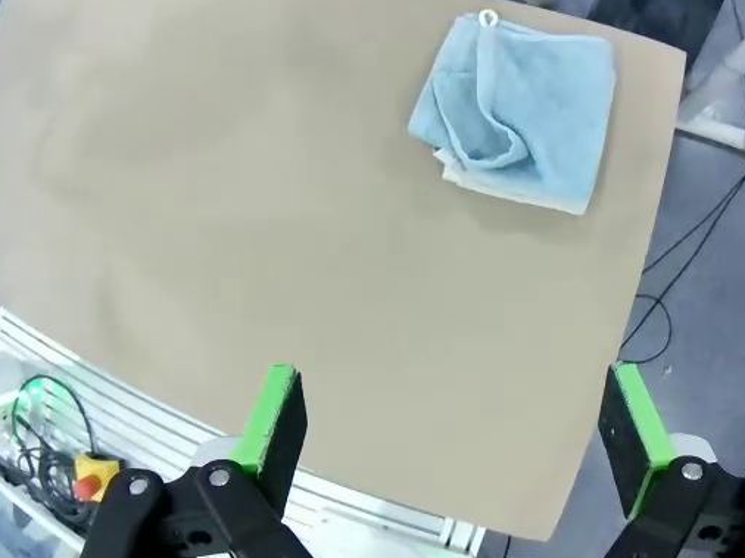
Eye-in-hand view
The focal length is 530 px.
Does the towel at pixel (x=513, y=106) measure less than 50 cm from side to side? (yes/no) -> yes
